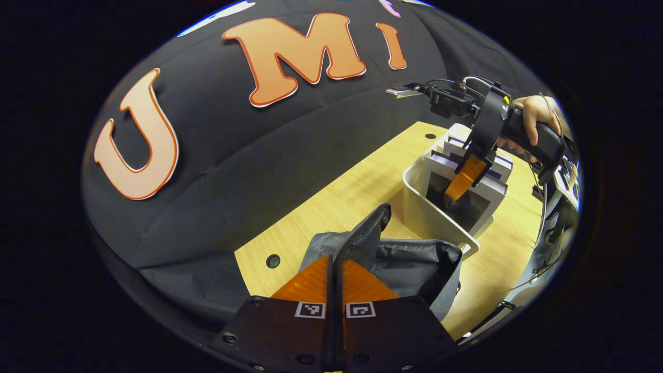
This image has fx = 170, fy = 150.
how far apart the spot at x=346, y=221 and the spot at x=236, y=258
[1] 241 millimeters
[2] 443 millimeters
2
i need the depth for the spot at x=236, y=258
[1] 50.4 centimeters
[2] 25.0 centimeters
1
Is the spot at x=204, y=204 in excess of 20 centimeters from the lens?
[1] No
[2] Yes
2
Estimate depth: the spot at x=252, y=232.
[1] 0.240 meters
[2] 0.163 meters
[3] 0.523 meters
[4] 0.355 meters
3
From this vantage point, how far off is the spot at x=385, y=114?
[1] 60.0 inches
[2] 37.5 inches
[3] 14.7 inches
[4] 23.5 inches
4
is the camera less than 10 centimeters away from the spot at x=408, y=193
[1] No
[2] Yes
1
